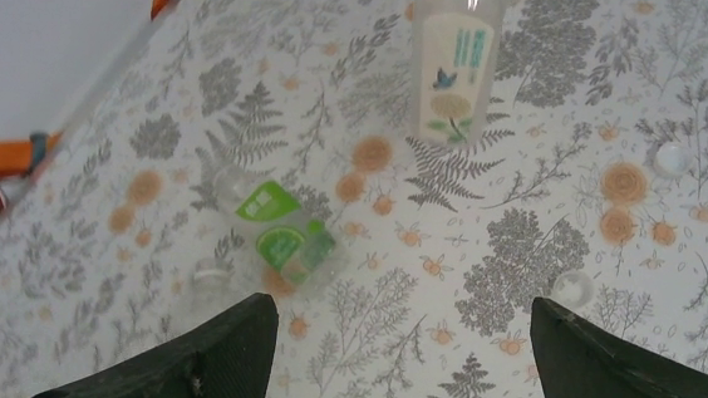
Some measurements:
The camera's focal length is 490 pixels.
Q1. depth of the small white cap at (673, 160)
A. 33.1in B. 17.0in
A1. B.

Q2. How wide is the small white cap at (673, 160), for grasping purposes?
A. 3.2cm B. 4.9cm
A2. A.

